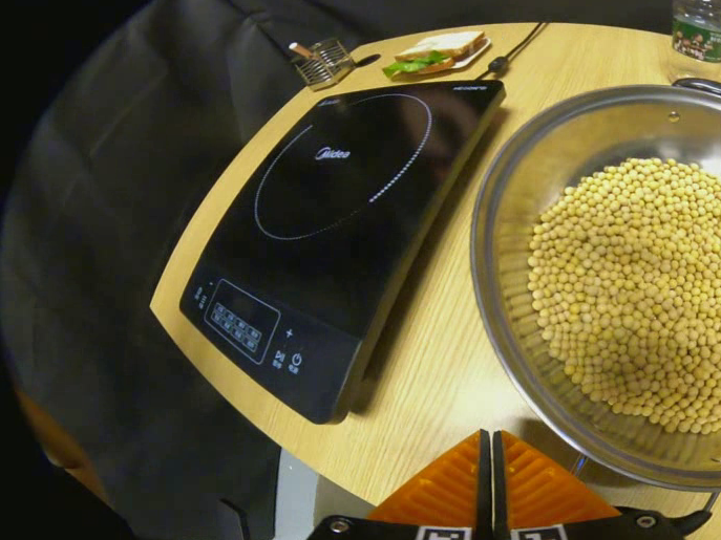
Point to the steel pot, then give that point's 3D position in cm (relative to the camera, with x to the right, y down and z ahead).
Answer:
[684,283], at (18.4, 0.6, 12.6)

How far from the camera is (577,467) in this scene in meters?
0.13

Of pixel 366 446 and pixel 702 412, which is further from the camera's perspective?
pixel 366 446

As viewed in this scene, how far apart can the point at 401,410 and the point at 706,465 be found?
191 millimetres

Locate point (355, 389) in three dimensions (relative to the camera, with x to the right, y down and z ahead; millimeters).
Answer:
(-7, 82, 196)

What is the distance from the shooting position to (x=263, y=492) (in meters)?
1.22

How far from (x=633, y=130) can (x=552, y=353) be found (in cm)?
18.3

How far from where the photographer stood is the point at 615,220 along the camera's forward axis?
0.538 feet

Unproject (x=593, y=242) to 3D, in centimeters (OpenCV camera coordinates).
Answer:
(13.9, -2.2, 16.8)

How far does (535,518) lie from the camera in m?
0.06

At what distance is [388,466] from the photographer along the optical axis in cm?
20.0

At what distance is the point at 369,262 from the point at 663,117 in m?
0.23

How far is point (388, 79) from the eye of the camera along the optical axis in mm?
439

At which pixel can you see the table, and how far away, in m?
(432, 367), 0.214 m

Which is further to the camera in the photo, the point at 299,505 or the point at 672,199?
the point at 299,505

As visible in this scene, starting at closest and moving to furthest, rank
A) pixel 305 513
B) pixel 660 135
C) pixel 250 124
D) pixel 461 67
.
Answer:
pixel 660 135 → pixel 461 67 → pixel 250 124 → pixel 305 513

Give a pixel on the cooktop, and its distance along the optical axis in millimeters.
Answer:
(338, 231), 248 millimeters

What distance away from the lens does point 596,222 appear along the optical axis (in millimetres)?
170

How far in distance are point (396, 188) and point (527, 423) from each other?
202 mm

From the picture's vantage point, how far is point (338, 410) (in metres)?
0.19
